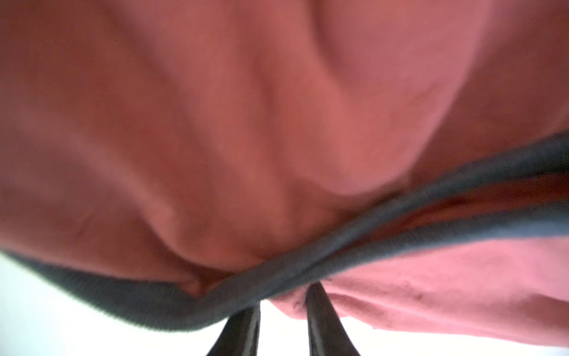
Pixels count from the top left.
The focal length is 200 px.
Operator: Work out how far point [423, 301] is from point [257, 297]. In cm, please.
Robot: That's roughly 9.1 centimetres.
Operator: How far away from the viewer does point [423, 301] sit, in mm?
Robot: Close to 105 millimetres.
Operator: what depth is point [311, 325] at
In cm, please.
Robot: Close to 7.6 centimetres.
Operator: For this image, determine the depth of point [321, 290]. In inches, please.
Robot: That's 3.3 inches.
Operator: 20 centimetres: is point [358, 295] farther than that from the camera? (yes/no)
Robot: no
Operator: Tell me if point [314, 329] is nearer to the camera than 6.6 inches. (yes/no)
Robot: yes
